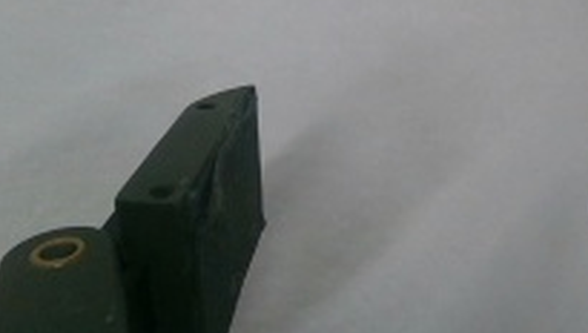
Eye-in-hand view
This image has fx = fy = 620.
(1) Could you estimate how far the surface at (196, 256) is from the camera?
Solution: 71 mm
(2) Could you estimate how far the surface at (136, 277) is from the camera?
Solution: 71 mm
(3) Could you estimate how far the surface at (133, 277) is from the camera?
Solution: 71 mm
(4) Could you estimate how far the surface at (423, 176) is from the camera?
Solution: 135 mm
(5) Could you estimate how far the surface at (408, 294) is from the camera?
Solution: 128 mm
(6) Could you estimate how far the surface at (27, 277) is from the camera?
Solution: 66 mm
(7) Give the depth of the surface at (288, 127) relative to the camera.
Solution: 133 mm
